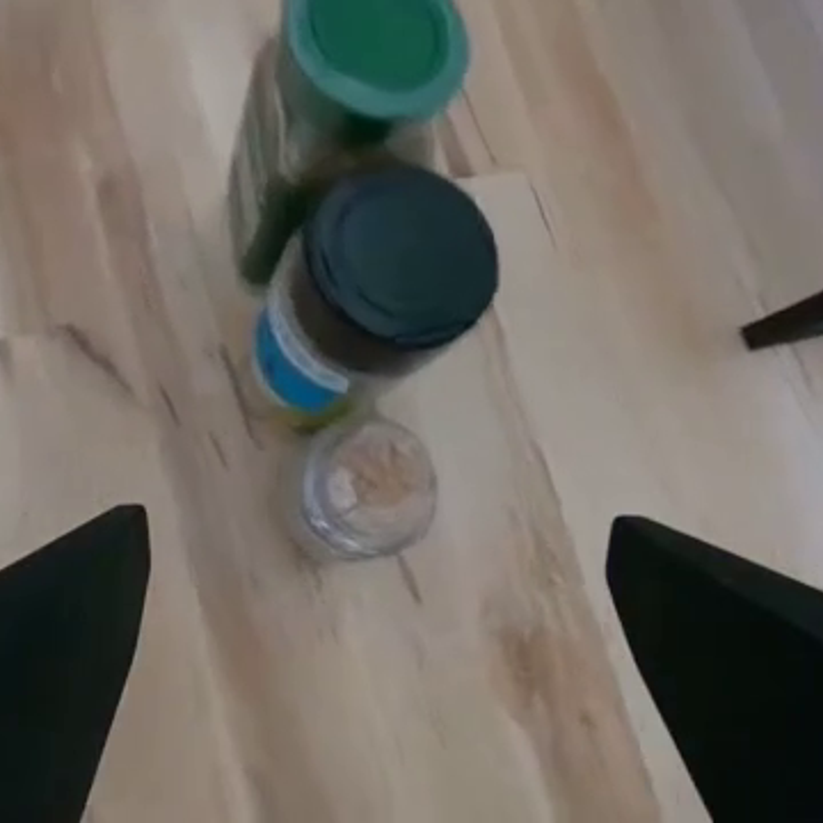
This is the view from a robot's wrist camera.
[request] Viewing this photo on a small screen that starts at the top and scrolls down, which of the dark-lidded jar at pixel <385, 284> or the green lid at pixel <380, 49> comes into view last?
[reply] the dark-lidded jar
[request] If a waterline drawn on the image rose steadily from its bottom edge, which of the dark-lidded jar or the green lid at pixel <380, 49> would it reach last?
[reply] the green lid
